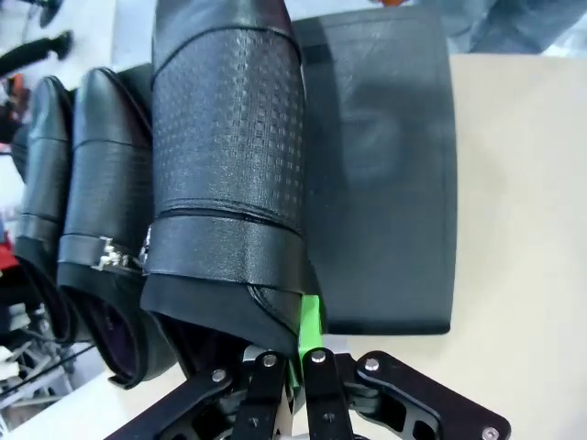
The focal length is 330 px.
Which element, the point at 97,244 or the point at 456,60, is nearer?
the point at 97,244

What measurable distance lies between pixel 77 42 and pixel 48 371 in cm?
252.1

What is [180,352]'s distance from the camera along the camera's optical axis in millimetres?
119

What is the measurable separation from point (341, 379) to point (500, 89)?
30.5 centimetres

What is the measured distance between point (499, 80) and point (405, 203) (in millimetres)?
178

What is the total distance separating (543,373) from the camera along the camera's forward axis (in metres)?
0.284

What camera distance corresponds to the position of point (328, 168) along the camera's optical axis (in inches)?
8.95

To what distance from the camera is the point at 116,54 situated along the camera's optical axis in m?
1.461

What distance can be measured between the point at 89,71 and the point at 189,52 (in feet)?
0.592

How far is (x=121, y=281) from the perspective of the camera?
0.216m

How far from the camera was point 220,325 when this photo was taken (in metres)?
0.103

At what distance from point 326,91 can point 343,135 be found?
0.032 metres

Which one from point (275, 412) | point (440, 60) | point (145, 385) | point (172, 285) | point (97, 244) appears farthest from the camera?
point (145, 385)

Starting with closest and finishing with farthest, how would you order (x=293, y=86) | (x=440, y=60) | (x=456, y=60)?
(x=293, y=86) → (x=440, y=60) → (x=456, y=60)

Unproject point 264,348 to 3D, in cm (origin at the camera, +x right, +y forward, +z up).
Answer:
(-1.0, 11.0, -4.3)

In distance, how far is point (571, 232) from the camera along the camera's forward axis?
0.847ft

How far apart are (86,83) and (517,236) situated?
1.372ft

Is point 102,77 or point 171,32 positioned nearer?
point 171,32

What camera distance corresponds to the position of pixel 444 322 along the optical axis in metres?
0.253

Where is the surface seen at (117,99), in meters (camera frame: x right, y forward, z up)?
(-0.138, 0.224, 0.099)

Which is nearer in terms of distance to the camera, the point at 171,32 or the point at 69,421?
the point at 171,32

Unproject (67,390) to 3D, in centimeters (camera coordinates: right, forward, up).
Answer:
(-198.2, 217.6, -144.7)

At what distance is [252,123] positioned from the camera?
11.4cm
